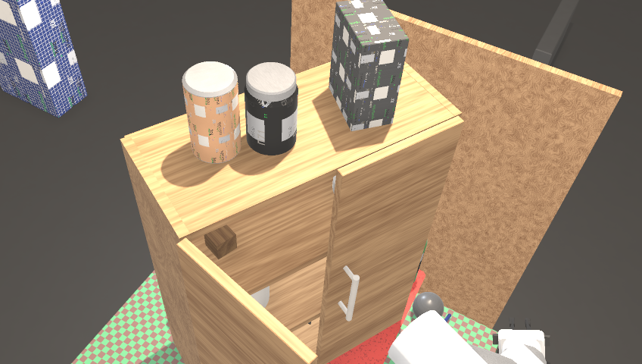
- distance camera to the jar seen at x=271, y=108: 756 mm
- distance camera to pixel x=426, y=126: 882 mm
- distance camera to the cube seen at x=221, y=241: 920 mm
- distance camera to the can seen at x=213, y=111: 738 mm
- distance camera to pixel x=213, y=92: 720 mm
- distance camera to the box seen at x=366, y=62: 778 mm
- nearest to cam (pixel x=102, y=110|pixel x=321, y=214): pixel x=321, y=214
